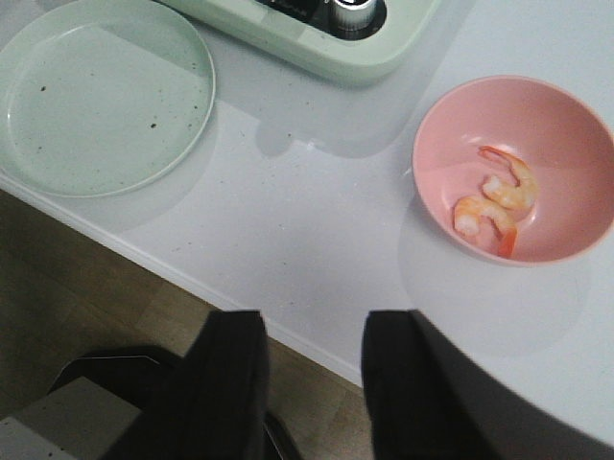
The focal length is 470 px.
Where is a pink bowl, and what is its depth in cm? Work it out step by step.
Location: (521, 115)
Edge pixels: (513, 76), (513, 264)
Size in the image = 264 - 76 = 188 px
Physical size ≈ 12.9 cm
Depth = focal length · physical size / size in the image = 470 · 12.9 / 188 = 32.2 cm
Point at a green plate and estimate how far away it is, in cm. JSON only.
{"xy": [107, 80], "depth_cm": 39.5}
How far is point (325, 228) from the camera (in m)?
0.36
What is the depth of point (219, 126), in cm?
38.4
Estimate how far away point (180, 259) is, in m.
0.35
